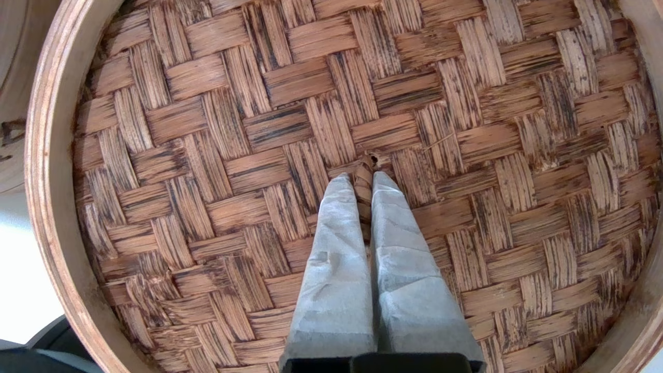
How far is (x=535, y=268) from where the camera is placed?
0.482 feet

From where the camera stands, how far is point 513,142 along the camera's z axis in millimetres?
134

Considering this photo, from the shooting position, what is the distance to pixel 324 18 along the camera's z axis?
129 mm

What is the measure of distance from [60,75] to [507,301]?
214 mm

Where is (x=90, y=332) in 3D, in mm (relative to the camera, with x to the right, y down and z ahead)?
(-116, 69, 158)

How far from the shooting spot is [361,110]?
13.5 cm

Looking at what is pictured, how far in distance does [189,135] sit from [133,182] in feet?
0.118

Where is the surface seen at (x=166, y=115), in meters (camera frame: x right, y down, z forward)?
(-0.071, -0.031, 0.142)

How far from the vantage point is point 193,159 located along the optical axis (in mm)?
145

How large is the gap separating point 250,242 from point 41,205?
0.307 ft

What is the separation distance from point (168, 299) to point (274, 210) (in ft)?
0.241

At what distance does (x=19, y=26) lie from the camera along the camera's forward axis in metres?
0.138

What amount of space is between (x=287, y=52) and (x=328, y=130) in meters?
0.035

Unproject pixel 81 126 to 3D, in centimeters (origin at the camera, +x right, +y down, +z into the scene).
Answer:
(-11.2, -2.8, 14.7)

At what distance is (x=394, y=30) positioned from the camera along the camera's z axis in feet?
0.420

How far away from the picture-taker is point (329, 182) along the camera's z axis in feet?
0.444

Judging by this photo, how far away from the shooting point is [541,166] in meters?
0.137

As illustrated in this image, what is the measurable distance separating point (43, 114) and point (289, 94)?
102 millimetres
